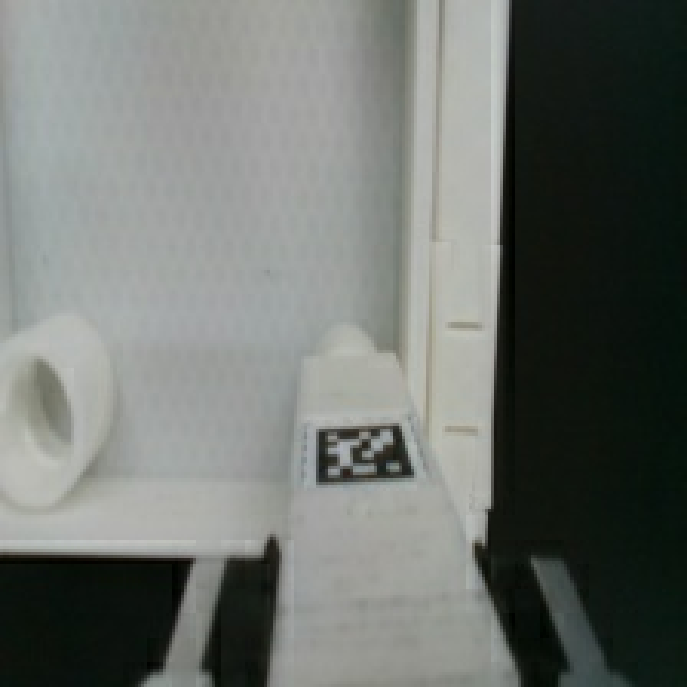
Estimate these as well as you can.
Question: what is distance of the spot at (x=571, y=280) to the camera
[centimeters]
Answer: approx. 18.9 centimeters

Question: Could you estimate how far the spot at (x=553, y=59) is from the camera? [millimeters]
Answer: approx. 180 millimeters

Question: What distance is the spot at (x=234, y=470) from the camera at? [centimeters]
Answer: approx. 18.8 centimeters

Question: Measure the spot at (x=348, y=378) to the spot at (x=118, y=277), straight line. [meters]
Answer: approx. 0.098 meters

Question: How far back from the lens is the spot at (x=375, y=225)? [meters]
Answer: approx. 0.180 meters

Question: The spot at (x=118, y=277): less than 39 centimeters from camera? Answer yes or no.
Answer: yes

